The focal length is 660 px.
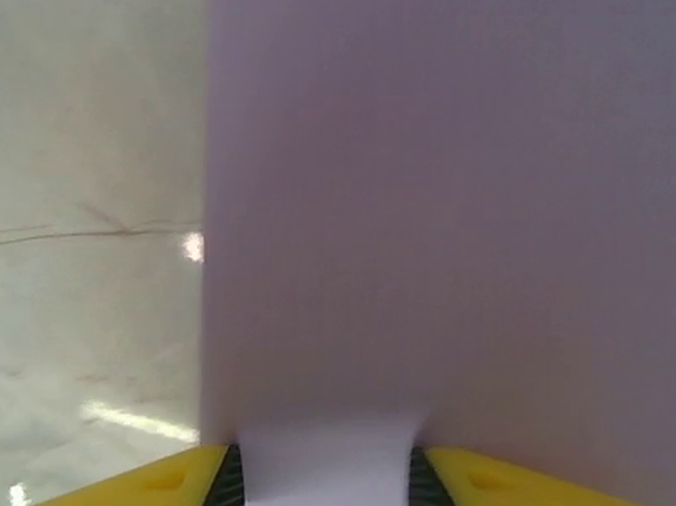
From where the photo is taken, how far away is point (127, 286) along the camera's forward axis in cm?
9.2

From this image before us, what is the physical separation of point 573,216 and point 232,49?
41mm

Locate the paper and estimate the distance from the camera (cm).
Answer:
(524,129), 6.8 cm

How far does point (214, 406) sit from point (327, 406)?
0.059ft

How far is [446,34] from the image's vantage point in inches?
2.57

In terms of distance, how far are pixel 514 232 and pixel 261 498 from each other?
0.061m

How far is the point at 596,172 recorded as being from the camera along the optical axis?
68 mm

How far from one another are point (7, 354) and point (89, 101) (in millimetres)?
49

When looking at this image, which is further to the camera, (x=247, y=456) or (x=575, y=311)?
(x=247, y=456)

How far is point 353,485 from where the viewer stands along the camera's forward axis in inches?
3.84

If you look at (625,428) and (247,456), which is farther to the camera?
(247,456)

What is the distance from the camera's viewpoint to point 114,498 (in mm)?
74

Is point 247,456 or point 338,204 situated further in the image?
point 247,456

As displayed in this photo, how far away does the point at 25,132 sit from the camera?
0.084 metres

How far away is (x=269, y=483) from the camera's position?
102 mm

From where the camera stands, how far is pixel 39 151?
8.5 centimetres

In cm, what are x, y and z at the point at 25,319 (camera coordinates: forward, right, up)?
(10.0, -4.9, -1.0)

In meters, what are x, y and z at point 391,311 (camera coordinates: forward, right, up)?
(0.082, 0.007, -0.007)
